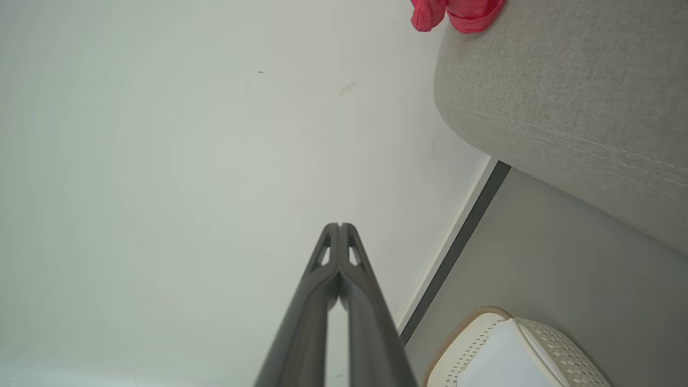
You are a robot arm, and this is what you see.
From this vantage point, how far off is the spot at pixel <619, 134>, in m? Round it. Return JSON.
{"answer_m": 0.15}

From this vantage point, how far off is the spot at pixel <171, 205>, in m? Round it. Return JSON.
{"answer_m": 0.58}

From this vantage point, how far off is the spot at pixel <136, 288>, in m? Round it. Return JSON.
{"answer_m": 0.67}

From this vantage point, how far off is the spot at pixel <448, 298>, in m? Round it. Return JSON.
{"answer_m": 0.75}

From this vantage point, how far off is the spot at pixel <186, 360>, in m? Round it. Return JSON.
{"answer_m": 0.81}

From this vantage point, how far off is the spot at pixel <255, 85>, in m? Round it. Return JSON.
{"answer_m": 0.49}

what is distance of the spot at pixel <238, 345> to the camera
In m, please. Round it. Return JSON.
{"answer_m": 0.79}

